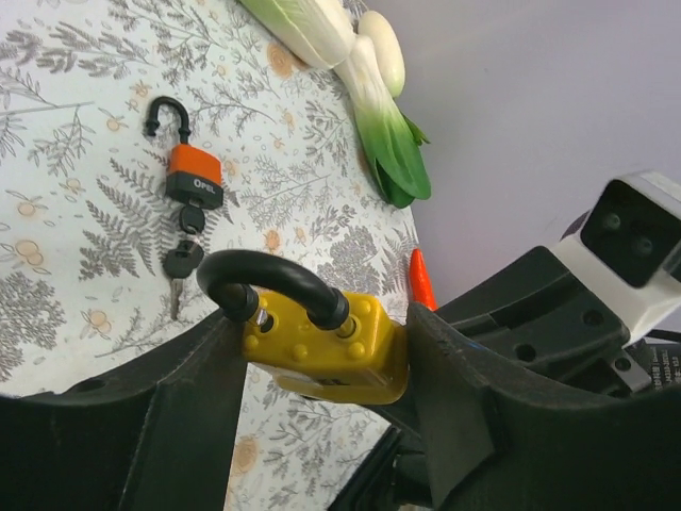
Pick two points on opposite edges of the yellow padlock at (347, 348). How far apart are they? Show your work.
Real size ≈ 5.2 cm
Edges: (243, 347), (405, 349)
Size in the image = √((405 - 243)² + (349 - 347)²) = 162 px
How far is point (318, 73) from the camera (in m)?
0.53
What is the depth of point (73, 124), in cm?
27.9
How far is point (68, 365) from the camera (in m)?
0.26
